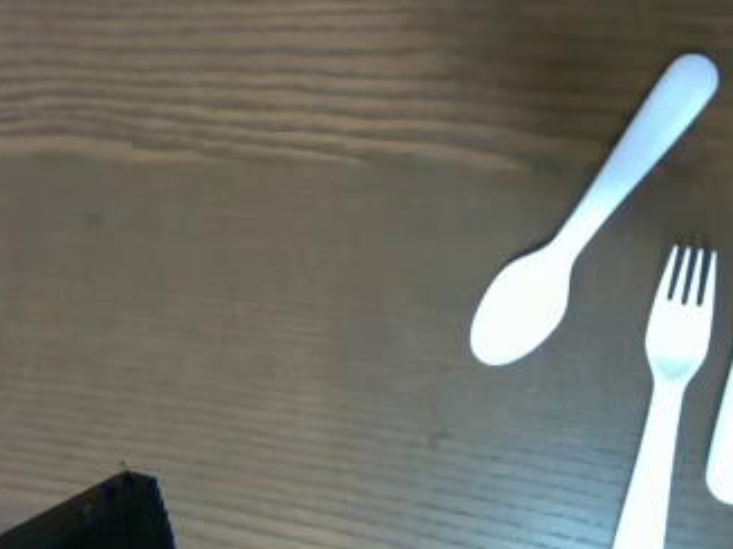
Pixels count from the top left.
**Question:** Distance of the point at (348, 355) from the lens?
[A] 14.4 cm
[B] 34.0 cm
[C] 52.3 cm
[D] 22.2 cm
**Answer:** [B] 34.0 cm

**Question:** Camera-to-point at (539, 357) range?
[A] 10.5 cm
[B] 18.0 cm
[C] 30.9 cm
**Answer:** [C] 30.9 cm

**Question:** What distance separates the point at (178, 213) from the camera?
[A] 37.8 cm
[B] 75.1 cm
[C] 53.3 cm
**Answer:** [A] 37.8 cm

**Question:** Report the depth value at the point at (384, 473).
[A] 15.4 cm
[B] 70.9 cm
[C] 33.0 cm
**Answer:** [C] 33.0 cm

